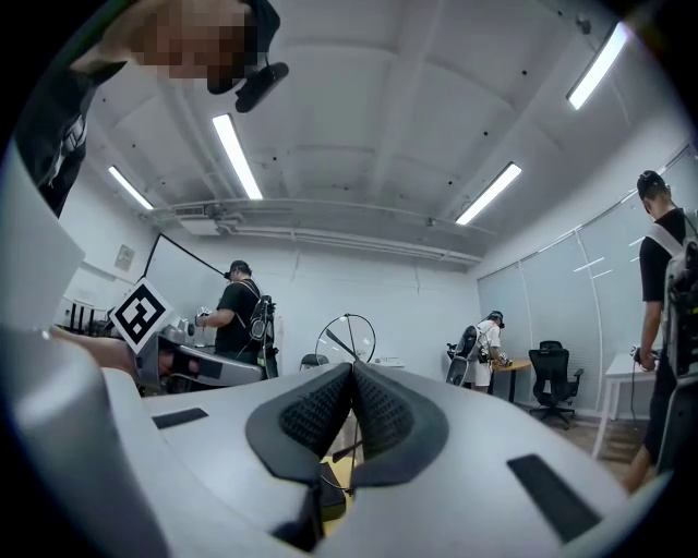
Using depth, how far is the spot at (407,143) from the spot at (220,195) (centimetres)? Answer in a sentence.
The spot at (407,143) and the spot at (220,195) sit about 336 centimeters from each other.

Using depth, how far is the spot at (310,184) from the spot at (401,287) (centimetres)? Answer in a sentence.
The spot at (310,184) and the spot at (401,287) sit about 271 centimeters from each other.

Using depth, how far is the spot at (307,327) from the spot at (257,243) (centimetres)? Answer in a sentence.
The spot at (307,327) and the spot at (257,243) sit about 203 centimeters from each other.

Along the viewing direction, how far away is the spot at (307,327) (centimetres)? Answer in a sentence.
The spot at (307,327) sits 278 centimeters from the camera.

What's the distance to the spot at (257,243) from the camera position (centimetres)? Answer in a sentence.
From where the picture was taken, the spot at (257,243) is about 313 centimeters away.

